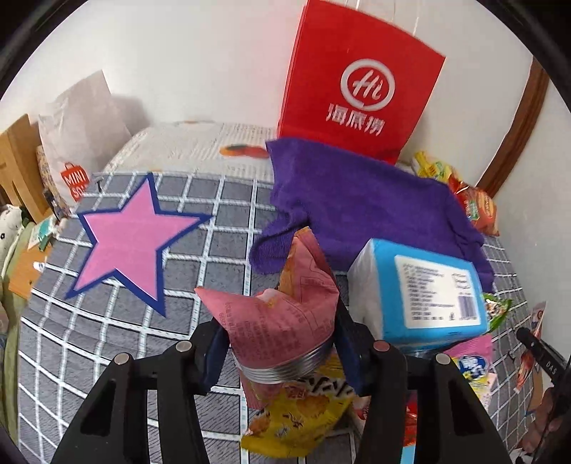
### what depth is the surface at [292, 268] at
110 millimeters

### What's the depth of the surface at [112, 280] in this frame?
165 millimeters

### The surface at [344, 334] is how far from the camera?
87 millimeters

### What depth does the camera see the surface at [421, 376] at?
60 millimeters

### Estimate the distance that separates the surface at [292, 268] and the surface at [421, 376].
79 millimeters

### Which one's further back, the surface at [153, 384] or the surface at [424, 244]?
the surface at [424, 244]

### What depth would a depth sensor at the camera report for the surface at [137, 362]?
67 millimeters

